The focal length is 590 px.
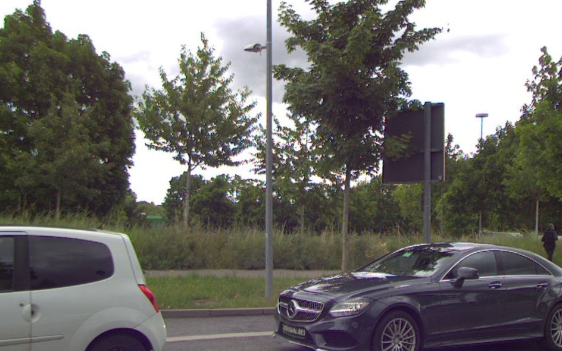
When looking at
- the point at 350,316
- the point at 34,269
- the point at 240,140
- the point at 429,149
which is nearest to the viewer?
the point at 34,269

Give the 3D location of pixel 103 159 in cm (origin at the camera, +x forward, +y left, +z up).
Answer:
(2338, 702, 61)

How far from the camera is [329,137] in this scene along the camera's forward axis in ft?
41.5

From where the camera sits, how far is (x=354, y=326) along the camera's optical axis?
244 inches

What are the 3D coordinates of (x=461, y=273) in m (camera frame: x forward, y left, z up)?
(7.06, -2.19, -1.15)

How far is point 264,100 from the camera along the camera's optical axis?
1193 centimetres

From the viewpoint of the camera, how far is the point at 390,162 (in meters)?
14.5

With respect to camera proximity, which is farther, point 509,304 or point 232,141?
point 232,141

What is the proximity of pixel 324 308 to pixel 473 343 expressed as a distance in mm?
2520

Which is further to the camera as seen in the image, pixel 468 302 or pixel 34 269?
pixel 468 302

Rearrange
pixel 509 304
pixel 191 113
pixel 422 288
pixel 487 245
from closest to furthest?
1. pixel 422 288
2. pixel 509 304
3. pixel 191 113
4. pixel 487 245

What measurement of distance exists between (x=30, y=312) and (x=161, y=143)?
14959 mm

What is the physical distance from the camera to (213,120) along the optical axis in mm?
17472

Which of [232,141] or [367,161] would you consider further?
[232,141]

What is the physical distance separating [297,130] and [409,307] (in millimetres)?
17366

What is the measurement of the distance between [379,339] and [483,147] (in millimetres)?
28760

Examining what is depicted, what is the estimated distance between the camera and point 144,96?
17.4 metres

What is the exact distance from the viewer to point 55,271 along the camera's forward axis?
15.9 ft

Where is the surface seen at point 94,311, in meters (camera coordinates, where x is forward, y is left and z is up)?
(4.91, 1.59, -1.11)

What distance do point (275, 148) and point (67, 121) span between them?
7.98 m

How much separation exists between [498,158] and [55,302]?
29.2 m

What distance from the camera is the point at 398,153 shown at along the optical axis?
46.5ft

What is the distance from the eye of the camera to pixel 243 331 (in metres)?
8.24
